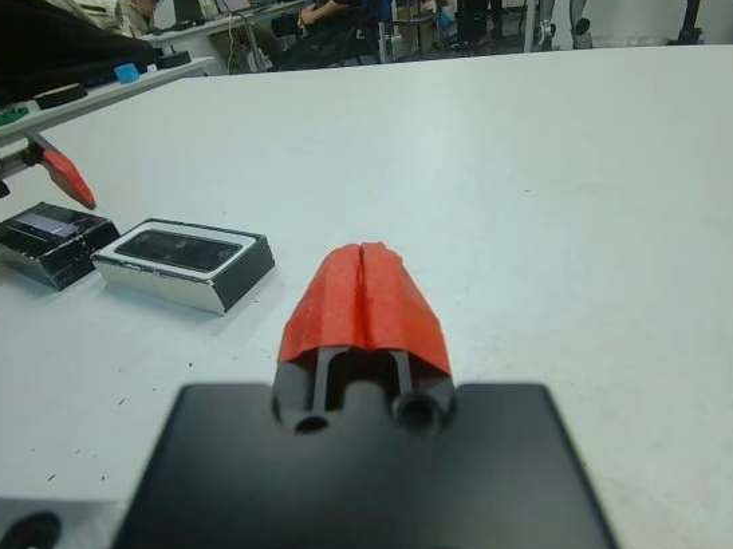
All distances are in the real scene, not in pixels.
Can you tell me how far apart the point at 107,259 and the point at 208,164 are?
0.21 m

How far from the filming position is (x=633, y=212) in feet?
0.78

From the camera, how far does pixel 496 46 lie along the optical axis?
316.5cm

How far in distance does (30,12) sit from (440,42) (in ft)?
10.02

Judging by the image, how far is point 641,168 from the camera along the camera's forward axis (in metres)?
0.28

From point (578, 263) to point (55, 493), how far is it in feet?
0.81

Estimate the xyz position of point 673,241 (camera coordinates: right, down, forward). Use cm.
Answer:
(15.9, -1.7, 21.0)

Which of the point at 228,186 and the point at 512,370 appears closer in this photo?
the point at 512,370

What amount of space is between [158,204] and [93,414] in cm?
23.6

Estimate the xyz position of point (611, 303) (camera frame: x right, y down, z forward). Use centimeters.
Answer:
(10.9, 1.3, 17.9)

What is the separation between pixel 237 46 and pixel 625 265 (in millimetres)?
3609

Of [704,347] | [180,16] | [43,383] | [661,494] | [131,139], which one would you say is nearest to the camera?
[661,494]

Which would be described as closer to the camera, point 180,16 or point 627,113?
point 627,113

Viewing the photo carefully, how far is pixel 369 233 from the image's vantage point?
0.26m

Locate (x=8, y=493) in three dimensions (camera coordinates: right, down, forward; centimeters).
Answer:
(-13.5, 8.3, 14.2)

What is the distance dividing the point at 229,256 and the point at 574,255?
0.18 meters

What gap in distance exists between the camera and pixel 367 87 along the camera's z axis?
1.964 feet

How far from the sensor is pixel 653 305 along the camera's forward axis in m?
0.17

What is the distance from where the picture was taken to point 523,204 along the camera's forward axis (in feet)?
0.87

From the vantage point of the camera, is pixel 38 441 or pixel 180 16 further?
pixel 180 16

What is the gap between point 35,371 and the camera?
198mm

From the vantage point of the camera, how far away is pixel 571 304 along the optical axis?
18.2 centimetres

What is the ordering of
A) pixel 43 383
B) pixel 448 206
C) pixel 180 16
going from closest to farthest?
pixel 43 383
pixel 448 206
pixel 180 16
